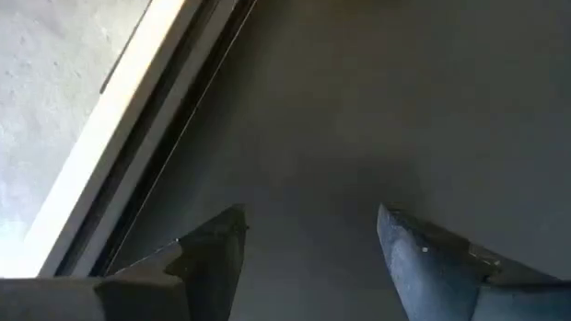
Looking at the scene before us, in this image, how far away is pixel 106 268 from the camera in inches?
5.63

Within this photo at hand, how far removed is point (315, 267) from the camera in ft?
0.476

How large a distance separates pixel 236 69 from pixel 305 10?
0.139ft

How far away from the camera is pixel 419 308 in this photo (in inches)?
3.08

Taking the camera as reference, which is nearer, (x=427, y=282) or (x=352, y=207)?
(x=427, y=282)

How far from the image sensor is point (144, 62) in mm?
126

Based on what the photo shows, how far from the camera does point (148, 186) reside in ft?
0.461

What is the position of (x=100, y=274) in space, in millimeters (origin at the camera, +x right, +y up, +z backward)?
(-89, -55, -142)

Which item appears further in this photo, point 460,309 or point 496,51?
point 496,51

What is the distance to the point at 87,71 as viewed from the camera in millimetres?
142

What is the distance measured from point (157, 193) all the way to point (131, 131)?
33mm

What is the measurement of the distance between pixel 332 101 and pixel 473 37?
0.073 meters

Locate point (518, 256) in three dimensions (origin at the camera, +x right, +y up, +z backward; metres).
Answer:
(0.115, -0.047, -0.144)

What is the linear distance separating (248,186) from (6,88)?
0.415 ft

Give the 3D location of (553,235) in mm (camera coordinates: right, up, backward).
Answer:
(131, -37, -144)

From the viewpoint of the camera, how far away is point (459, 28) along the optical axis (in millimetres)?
140

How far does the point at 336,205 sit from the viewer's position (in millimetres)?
144

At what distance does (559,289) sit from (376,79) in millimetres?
114

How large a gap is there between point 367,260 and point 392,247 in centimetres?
5.7

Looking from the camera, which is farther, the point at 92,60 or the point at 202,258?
the point at 92,60

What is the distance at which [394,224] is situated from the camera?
90 mm
